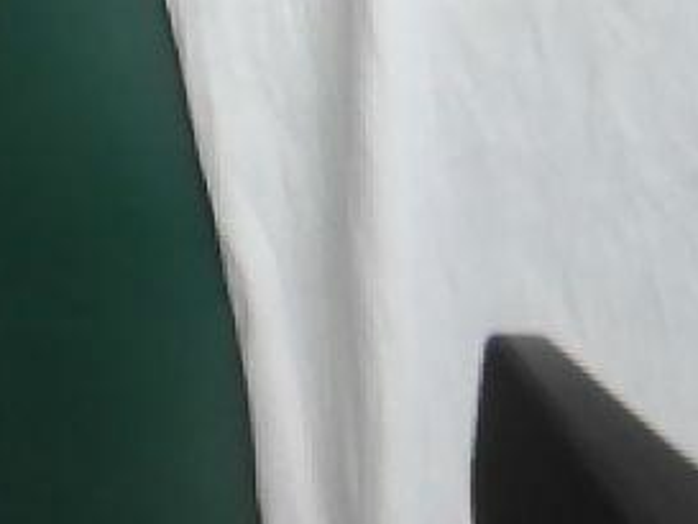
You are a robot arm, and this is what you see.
Q: How far off is the T-shirt at pixel column 599, row 1 from whoever took this picture, in mm?
A: 289 mm.
Q: How far off is the spot at pixel column 512, row 267 from whoever took this picture, in mm?
A: 291 mm.
Q: How far off is the spot at pixel column 144, row 259 from whoever took this picture, in mm?
A: 281 mm.
Q: How far off is the spot at pixel column 694, row 144 from whoever took this picture, in mm?
A: 295 mm.
Q: How far off is the spot at pixel column 147, row 106 from whoever took this picture, in mm?
A: 278 mm.
